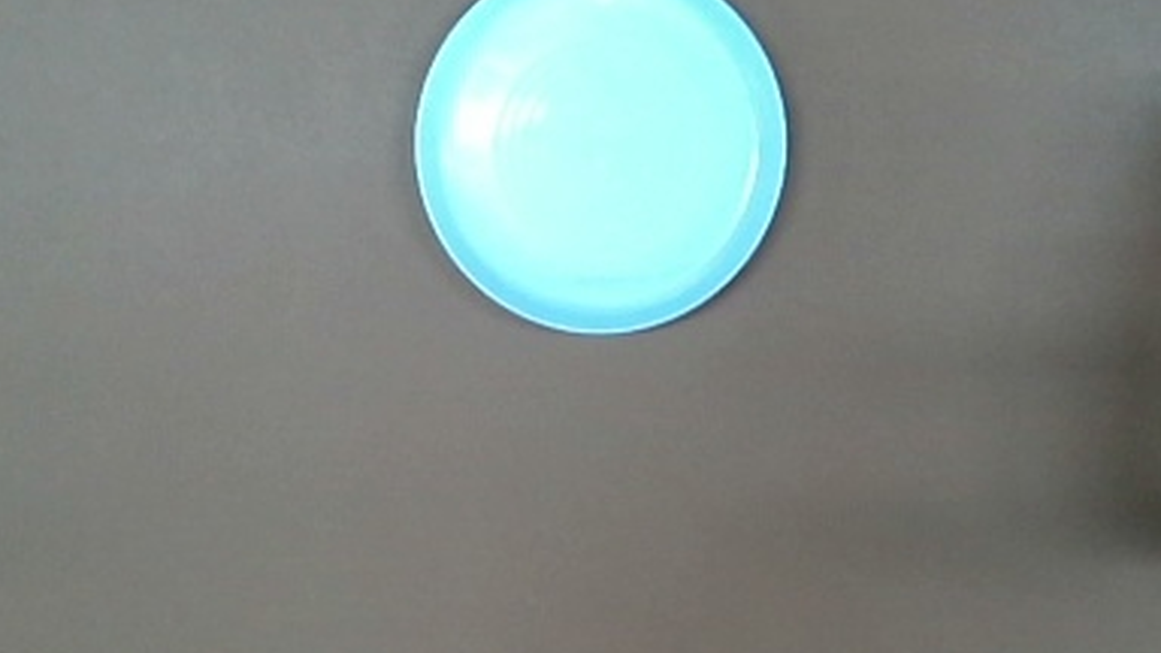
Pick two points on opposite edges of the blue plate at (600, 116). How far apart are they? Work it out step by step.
Real span ≈ 18.6 cm
Opposite edges: (415, 143), (784, 143)
Apparent span = 784 − 415 = 369 px
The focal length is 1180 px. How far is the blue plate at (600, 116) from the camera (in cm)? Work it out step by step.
Distance = focal length × real span ÷ apparent span = 1180 × 18.6 ÷ 369 = 59.5 cm
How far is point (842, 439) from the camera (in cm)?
62.5
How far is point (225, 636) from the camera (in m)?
0.663
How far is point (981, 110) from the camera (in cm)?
59.1
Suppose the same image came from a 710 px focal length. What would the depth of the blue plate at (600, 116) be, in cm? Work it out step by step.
Distance = focal length × real span ÷ apparent span = 710 × 18.6 ÷ 369 = 35.8 cm
